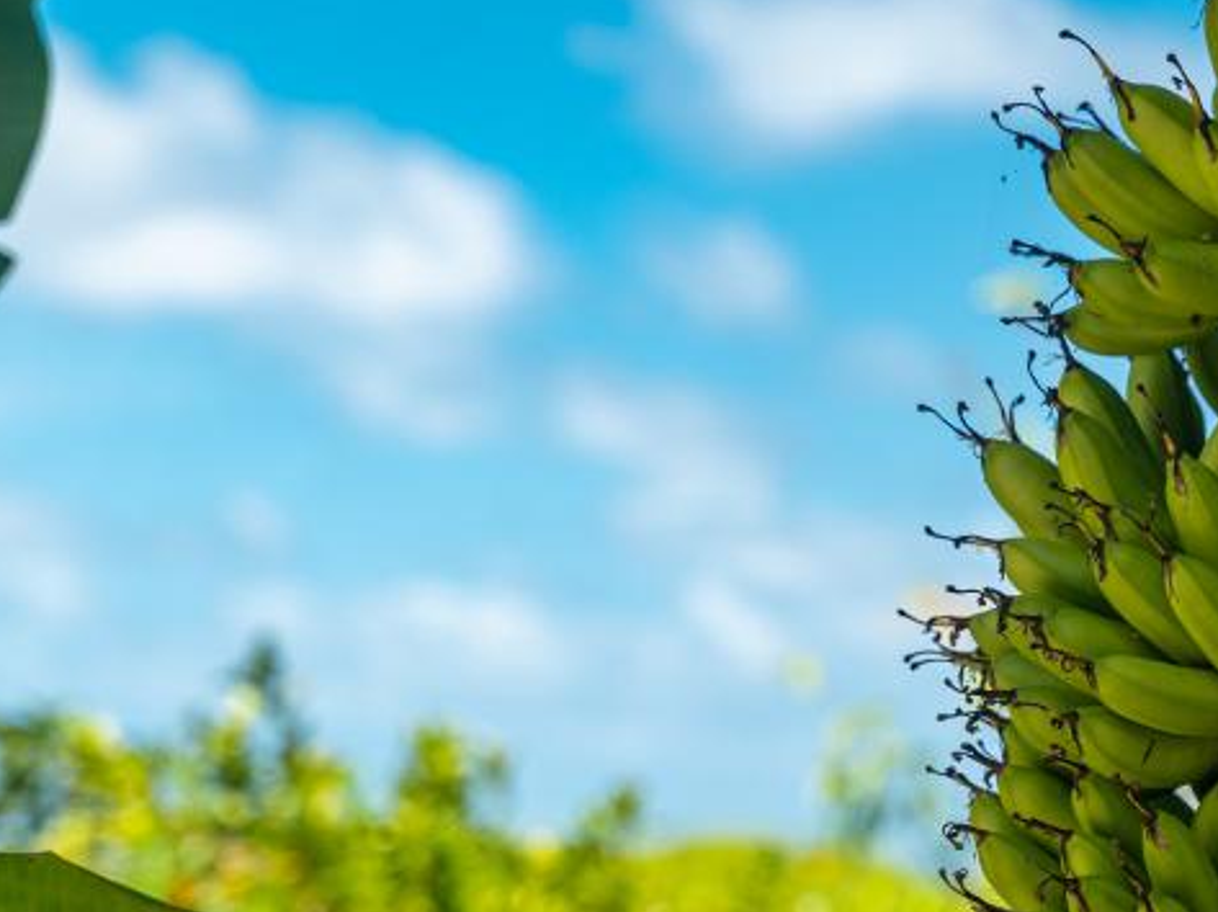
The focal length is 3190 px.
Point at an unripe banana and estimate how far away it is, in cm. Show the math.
Location: (1124, 189)
Opposite edges: (1059, 153), (1208, 235)
Size in pixels = sqrt((1208 - 1059)^2 + (235 - 153)^2) = 170 px
Physical size: about 8.0 cm
Distance = focal length * physical size / size in pixels = 3190 * 8.0 / 170 = 150.1 cm
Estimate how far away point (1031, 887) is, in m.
1.44
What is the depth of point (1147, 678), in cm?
140.5
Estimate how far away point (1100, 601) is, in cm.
147.1
